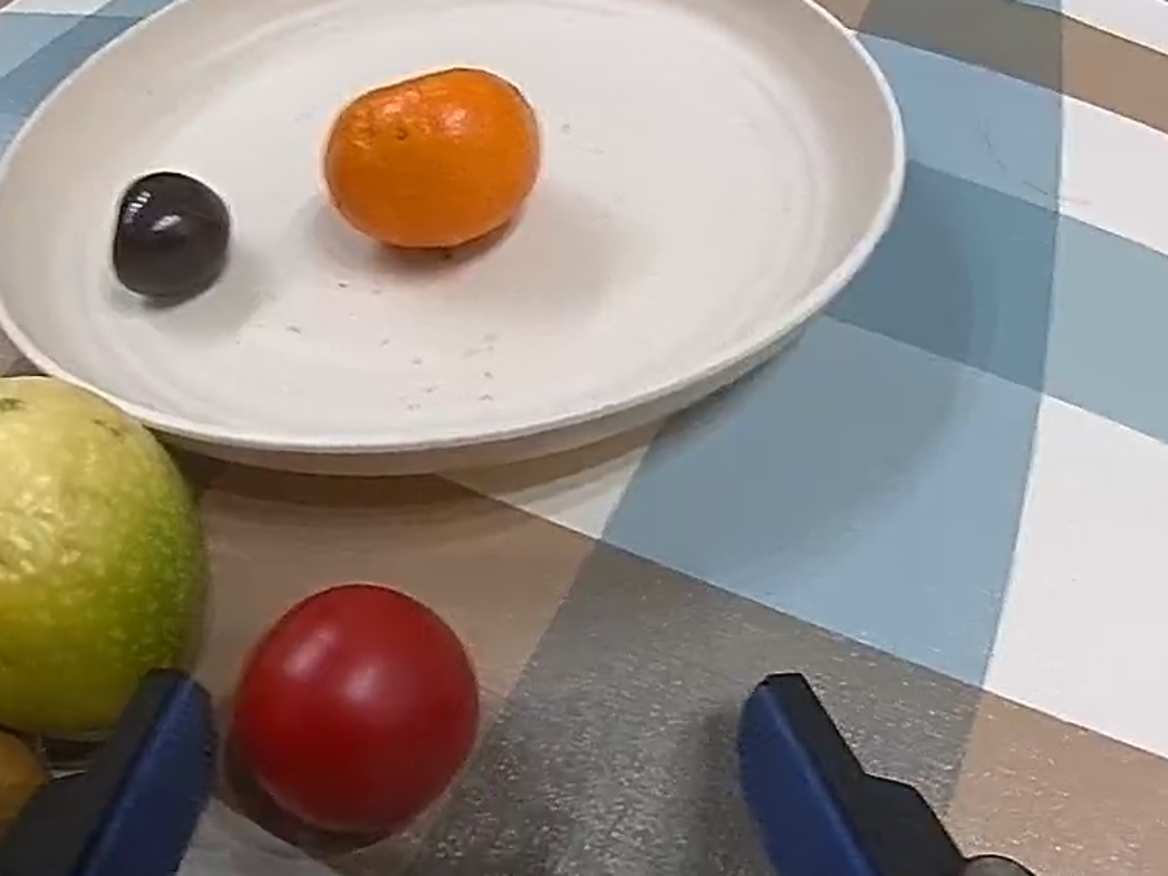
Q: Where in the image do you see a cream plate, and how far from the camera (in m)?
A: (740, 253), 0.180m
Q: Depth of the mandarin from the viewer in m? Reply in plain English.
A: Seen from the camera, the mandarin lies at a depth of 0.163m.
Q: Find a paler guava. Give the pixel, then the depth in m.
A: (36, 547), 0.105m
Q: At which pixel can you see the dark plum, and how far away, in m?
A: (170, 234), 0.177m
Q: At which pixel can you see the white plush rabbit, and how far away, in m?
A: I don't see a white plush rabbit.
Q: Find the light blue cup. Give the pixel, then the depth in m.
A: I can't see the light blue cup here.
